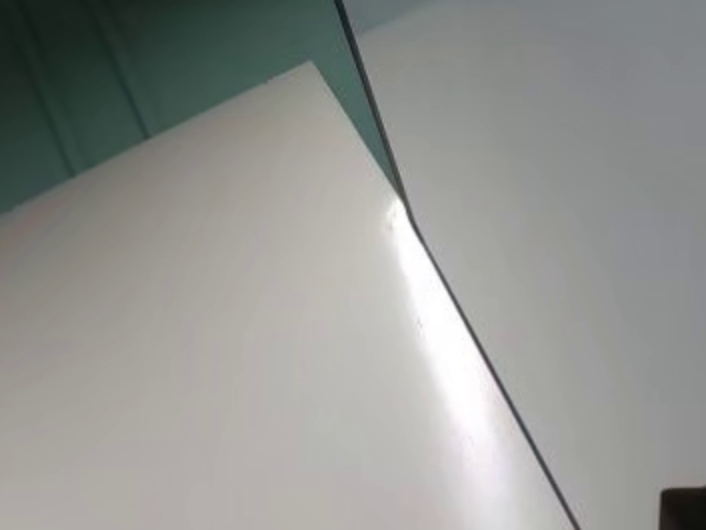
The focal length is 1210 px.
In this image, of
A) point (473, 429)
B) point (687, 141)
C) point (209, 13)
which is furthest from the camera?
point (209, 13)

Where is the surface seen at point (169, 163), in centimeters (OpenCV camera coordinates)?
(-30.7, -17.0, 205.6)

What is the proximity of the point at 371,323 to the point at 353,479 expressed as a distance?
0.807 ft

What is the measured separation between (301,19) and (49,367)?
2.524ft

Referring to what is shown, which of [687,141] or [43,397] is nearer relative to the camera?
[687,141]

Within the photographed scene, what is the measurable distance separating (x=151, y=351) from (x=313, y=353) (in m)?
0.26

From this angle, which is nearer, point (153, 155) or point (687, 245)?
point (687, 245)

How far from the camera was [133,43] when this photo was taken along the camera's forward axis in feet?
7.44

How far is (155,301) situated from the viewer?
1.90 m

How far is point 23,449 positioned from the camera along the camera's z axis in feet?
5.95

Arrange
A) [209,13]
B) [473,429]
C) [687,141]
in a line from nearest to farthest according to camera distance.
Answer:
[687,141] → [473,429] → [209,13]

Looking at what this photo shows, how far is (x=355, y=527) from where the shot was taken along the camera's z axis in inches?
61.98

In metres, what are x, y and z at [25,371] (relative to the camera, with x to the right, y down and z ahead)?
(-0.505, 0.165, 1.897)

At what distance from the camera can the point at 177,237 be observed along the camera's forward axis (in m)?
1.96

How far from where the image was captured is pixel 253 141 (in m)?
2.03

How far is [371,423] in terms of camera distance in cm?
165.5

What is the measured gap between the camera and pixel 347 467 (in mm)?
1627

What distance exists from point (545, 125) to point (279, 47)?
1.51 meters

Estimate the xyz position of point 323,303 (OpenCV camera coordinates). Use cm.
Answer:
(-4.5, 5.6, 179.8)

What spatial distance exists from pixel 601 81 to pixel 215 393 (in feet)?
3.90

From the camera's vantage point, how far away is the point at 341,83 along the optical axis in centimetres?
211.8

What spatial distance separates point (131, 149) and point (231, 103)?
0.20m

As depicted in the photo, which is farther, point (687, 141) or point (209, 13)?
point (209, 13)
